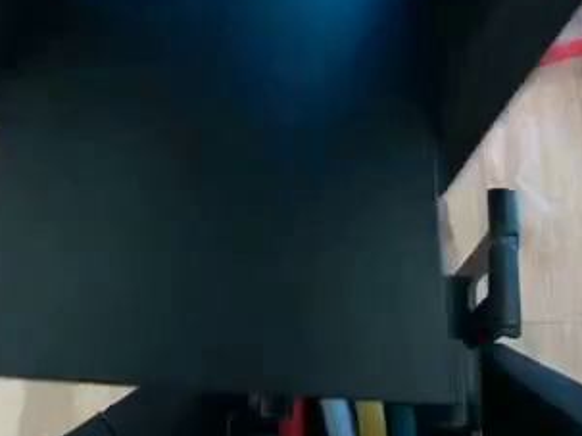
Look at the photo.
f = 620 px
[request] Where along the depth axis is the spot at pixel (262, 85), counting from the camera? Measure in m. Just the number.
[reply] 0.076
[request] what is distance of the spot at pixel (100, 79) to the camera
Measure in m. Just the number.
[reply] 0.072
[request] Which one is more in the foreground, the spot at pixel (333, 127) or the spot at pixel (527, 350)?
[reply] spot at pixel (333, 127)
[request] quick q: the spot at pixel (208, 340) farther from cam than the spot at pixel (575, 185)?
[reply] no
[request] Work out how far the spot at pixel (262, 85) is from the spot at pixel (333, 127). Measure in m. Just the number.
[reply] 0.010
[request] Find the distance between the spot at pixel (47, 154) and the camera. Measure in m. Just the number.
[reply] 0.068
